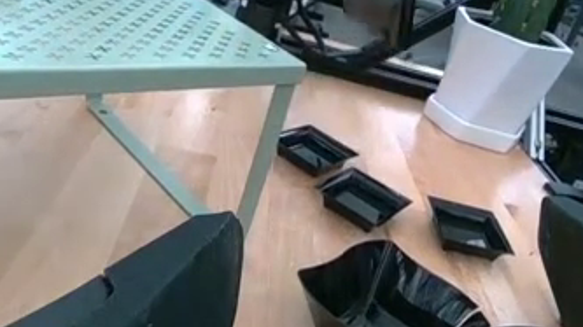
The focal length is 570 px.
Tell me how far into the scene the point at (428,35) sits, measured from the camera.
Answer: 75.5 cm
What distance is the point at (345,278) from the camera at?
Answer: 35.6 cm
what's the real distance the point at (414,254) to the point at (547,9)
Answer: 38.3 cm
From where this photo was taken, how far away is the point at (95,233)?
Answer: 36.8 cm
How far off is the point at (27,48) from whoever took this picture?
Answer: 24.1 cm
Depth to the point at (547,9), please.
Answer: 63.9 cm
